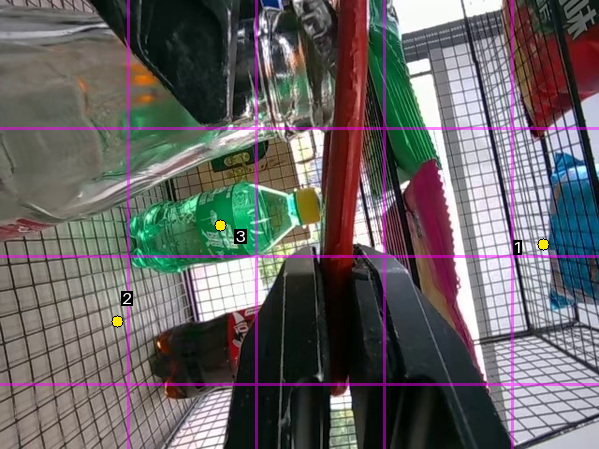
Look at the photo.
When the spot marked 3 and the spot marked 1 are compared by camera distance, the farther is the spot marked 1.
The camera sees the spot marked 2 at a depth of 27.1 centimetres.
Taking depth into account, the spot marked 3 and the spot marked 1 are 32.8 centimetres apart.
